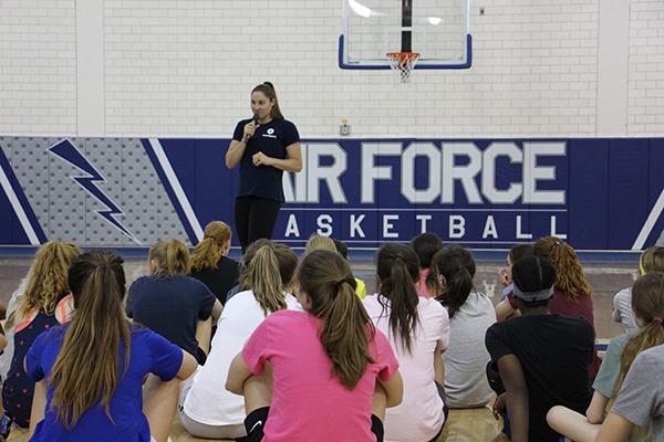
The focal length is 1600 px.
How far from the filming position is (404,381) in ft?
21.7

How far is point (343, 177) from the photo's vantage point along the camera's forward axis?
19.6m

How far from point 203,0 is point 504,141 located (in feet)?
13.4

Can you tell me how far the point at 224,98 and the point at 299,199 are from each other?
61.9 inches

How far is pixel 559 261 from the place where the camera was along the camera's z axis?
7.86 m

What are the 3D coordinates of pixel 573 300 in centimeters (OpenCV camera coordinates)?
(118, 38, 779)

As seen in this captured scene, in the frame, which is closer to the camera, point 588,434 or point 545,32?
point 588,434

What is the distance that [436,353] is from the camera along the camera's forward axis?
709 cm

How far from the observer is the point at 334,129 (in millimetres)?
19760

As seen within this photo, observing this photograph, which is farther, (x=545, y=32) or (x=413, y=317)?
(x=545, y=32)

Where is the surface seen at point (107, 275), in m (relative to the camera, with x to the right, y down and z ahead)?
(-0.67, 0.16, 4.79)

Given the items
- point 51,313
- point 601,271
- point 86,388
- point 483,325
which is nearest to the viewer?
point 86,388

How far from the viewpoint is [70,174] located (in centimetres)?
1993

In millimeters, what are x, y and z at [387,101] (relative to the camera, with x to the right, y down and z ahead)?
(686, -1473, 19643)

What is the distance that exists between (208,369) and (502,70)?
12.6 meters

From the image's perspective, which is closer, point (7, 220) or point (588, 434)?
point (588, 434)

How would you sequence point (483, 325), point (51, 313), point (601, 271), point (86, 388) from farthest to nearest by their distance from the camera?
1. point (601, 271)
2. point (483, 325)
3. point (51, 313)
4. point (86, 388)

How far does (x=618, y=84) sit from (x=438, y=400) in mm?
12971

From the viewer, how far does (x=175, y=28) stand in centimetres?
1975

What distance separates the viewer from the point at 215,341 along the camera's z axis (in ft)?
23.5

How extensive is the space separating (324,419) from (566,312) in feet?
10.4

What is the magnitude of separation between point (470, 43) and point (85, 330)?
14.2 metres

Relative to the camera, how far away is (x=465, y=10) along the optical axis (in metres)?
18.3
